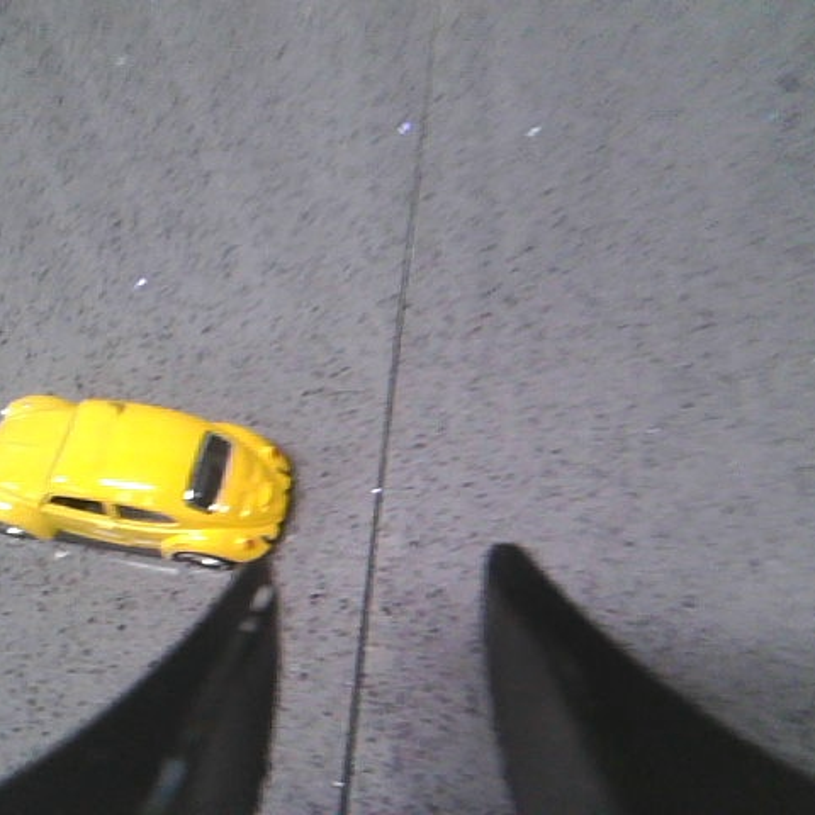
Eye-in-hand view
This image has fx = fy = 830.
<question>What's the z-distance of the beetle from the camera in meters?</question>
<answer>0.261 metres.</answer>
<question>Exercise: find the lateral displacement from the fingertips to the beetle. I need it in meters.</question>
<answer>0.079 metres left.</answer>
